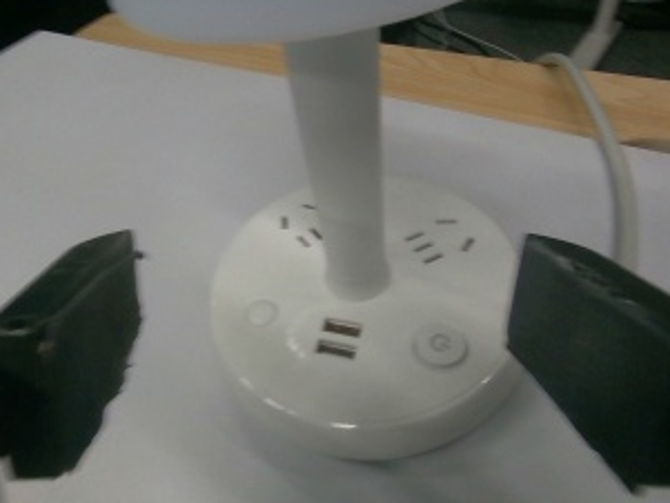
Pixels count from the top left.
What gripper opening do I need for the round button at (441, 348)? (Unit: inches)
Approximately 0.6 inches
Report the depth value at the round button at (441, 348). (Unit: inches)
Approximately 6.0 inches
